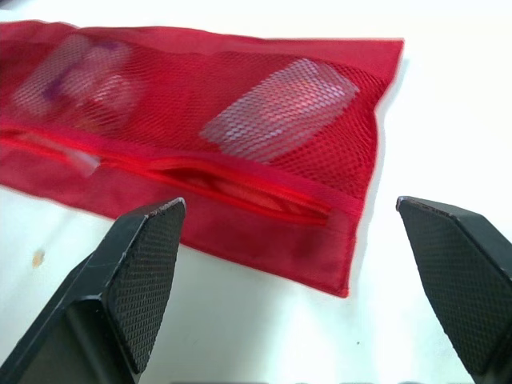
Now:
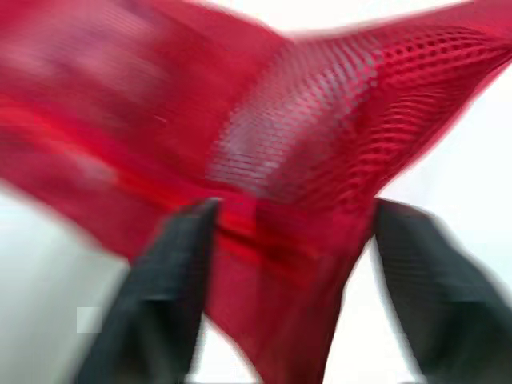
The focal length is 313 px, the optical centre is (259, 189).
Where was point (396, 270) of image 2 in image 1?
on the gripper
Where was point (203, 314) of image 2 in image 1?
on the gripper
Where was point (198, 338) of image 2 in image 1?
on the gripper
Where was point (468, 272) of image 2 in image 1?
on the gripper
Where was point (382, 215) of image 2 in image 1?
on the gripper
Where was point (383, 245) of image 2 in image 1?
on the gripper
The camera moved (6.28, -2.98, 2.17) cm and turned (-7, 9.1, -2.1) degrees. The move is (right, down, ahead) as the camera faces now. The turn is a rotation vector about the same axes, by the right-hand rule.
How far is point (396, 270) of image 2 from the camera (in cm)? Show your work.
Same point in image 1: it moves with the camera, so can't triangulate
Estimated depth ≈ 7.9 cm
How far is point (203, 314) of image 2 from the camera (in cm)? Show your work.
Same point in image 1: it moves with the camera, so can't triangulate
Estimated depth ≈ 7.5 cm
